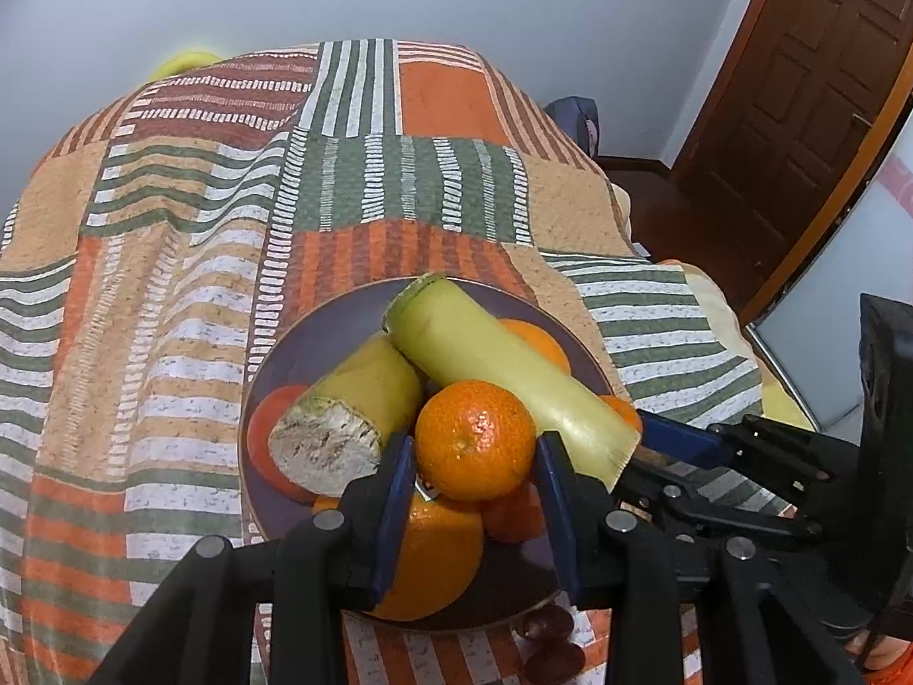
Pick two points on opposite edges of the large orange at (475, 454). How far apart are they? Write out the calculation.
Physical span ≈ 3.7 cm
Opposite edges: (475, 380), (475, 501)
Span in pixels = 501 - 380 = 121 px
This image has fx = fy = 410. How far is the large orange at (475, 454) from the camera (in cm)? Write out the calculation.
Distance from the camera = focal length × physical span / span in pixels = 410 × 3.7 / 121 = 12.5 cm
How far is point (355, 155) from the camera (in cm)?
33.5
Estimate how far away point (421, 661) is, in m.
0.141
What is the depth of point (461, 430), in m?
0.116
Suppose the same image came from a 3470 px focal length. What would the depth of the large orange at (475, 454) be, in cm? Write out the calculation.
Distance from the camera = focal length × physical span / span in pixels = 3470 × 3.7 / 121 = 106.1 cm
